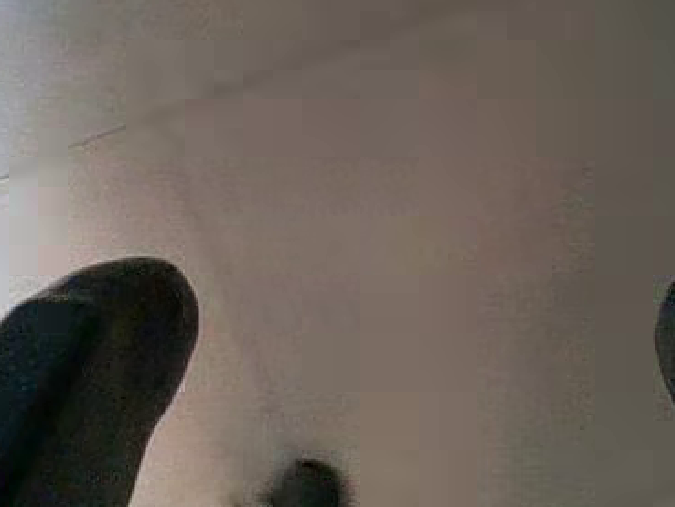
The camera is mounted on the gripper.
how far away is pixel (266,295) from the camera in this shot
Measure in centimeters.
Looks like 62.9cm.
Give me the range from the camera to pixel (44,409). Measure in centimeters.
About 6.4cm.
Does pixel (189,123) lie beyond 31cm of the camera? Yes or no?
Yes.
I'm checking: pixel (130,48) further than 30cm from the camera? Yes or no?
Yes.
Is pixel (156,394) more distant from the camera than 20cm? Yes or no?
No.
